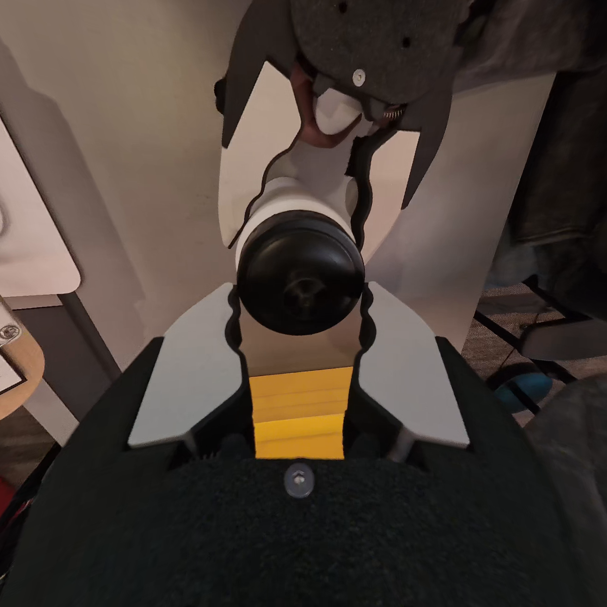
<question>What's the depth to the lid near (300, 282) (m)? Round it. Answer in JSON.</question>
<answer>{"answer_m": 0.12}</answer>
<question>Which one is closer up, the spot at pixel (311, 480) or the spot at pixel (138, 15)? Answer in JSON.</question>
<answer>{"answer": "spot at pixel (311, 480)"}</answer>
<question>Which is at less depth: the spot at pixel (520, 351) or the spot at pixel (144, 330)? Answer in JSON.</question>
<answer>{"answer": "spot at pixel (144, 330)"}</answer>
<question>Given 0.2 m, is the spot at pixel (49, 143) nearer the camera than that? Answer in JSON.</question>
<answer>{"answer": false}</answer>
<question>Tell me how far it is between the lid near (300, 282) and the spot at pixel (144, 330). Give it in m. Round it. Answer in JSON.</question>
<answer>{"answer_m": 0.35}</answer>
